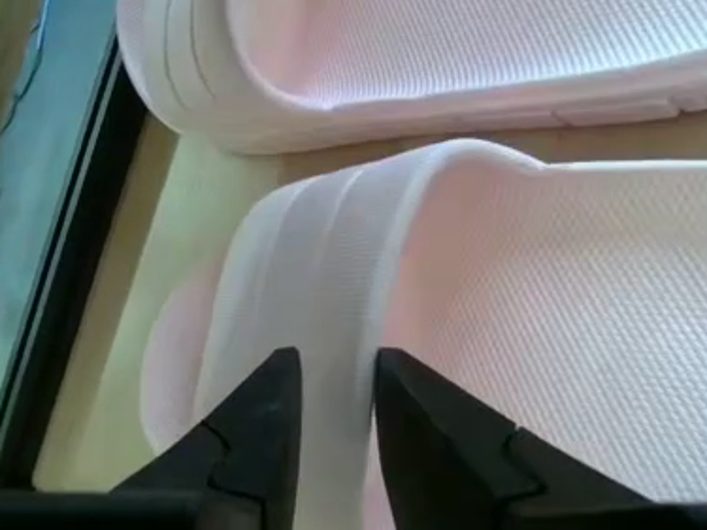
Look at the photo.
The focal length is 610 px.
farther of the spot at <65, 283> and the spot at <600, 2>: spot at <65, 283>
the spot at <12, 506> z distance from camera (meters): 0.03
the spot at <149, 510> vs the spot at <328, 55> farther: spot at <328, 55>
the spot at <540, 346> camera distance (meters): 0.14
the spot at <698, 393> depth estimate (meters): 0.12
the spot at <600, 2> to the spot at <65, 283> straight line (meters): 0.23
